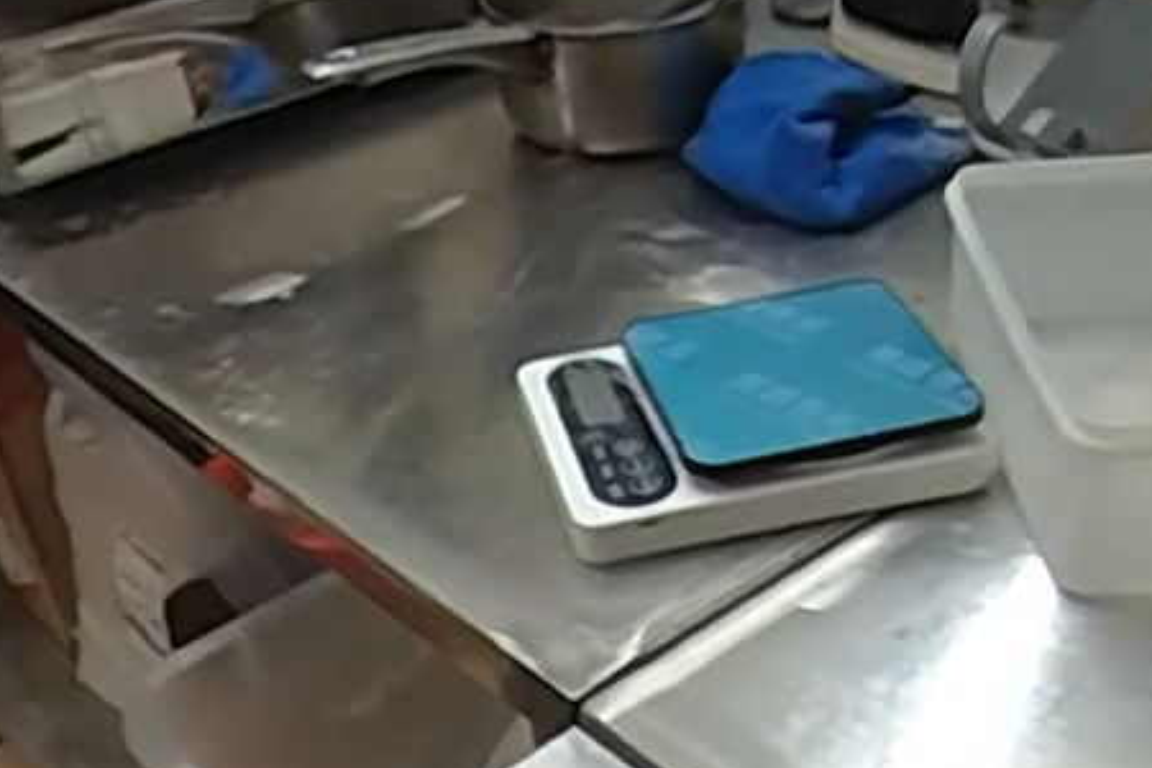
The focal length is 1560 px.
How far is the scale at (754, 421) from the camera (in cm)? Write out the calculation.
Edge pixels: (541, 457), (967, 374)
Real span ≈ 18.1 cm
Span in pixels = sqrt((967 - 541)^2 + (457 - 374)^2) = 434 px
Depth = focal length * real span / span in pixels = 1560 * 18.1 / 434 = 65.1 cm
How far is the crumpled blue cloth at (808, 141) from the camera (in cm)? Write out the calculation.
Edge pixels: (727, 75), (942, 184)
Real span ≈ 13.4 cm
Span in pixels = sqrt((942 - 727)^2 + (184 - 75)^2) = 241 px
Depth = focal length * real span / span in pixels = 1560 * 13.4 / 241 = 86.7 cm
